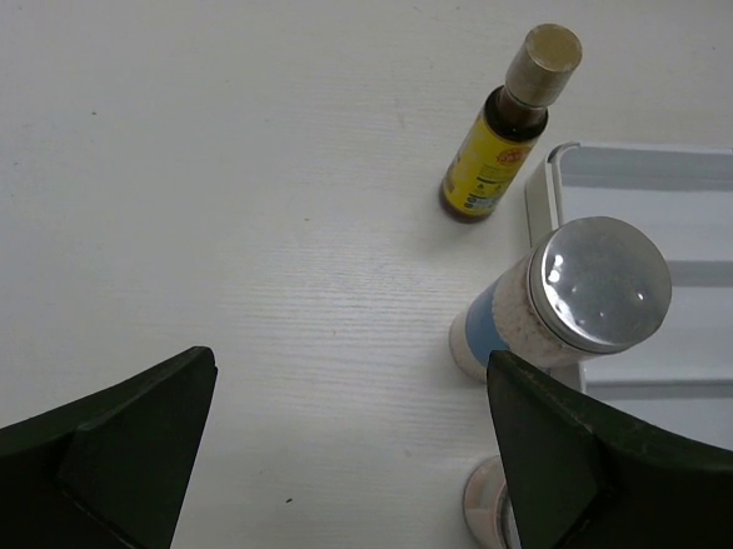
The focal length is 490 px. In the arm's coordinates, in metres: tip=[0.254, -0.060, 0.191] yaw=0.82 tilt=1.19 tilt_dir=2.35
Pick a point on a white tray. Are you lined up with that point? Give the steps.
White tray: at (698, 380)
Going straight down, the gripper lands at: (327, 411)
Offset right in the picture ≈ 0.255 m
Offset up in the picture ≈ 0.022 m
Picture right, in the arm's axes = (cos(yaw), sin(yaw)) = (cos(0.82), sin(0.82)) = (0.682, 0.731)
Picture up, in the arm's axes = (-sin(yaw), cos(yaw)) = (-0.731, 0.682)
Move = offset right · picture right + offset up · picture up = 0.255 · (0.682, 0.731) + 0.022 · (-0.731, 0.682) = (0.158, 0.201) m
Target = tip + move = (0.254, -0.060) + (0.158, 0.201) = (0.412, 0.141) m
Distance to move = √(0.158² + 0.201²) = 0.256 m
Lined up (within 0.02 m)? 0.256 ≥ 0.02, so no
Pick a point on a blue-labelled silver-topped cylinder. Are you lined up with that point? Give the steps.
Blue-labelled silver-topped cylinder: at (588, 294)
Going straight down, the gripper lands at: (327, 411)
Offset right in the picture ≈ 0.097 m
Offset up in the picture ≈ 0.033 m
Picture right, in the arm's axes = (cos(yaw), sin(yaw)) = (cos(0.82), sin(0.82)) = (0.682, 0.731)
Picture up, in the arm's axes = (-sin(yaw), cos(yaw)) = (-0.731, 0.682)
Move = offset right · picture right + offset up · picture up = 0.097 · (0.682, 0.731) + 0.033 · (-0.731, 0.682) = (0.042, 0.093) m
Target = tip + move = (0.254, -0.060) + (0.042, 0.093) = (0.296, 0.033) m
Distance to move = √(0.042² + 0.093²) = 0.102 m
Lined up (within 0.02 m)? 0.102 ≥ 0.02, so no
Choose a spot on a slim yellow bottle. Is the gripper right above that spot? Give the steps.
Slim yellow bottle: at (509, 124)
Going straight down, the gripper lands at: (327, 411)
Offset right in the picture ≈ 0.088 m
Offset up in the picture ≈ 0.141 m
Picture right, in the arm's axes = (cos(yaw), sin(yaw)) = (cos(0.82), sin(0.82)) = (0.682, 0.731)
Picture up, in the arm's axes = (-sin(yaw), cos(yaw)) = (-0.731, 0.682)
Move = offset right · picture right + offset up · picture up = 0.088 · (0.682, 0.731) + 0.141 · (-0.731, 0.682) = (-0.043, 0.160) m
Target = tip + move = (0.254, -0.060) + (-0.043, 0.160) = (0.211, 0.100) m
Distance to move = √((-0.043)² + 0.160²) = 0.166 m
Lined up (within 0.02 m)? 0.166 ≥ 0.02, so no
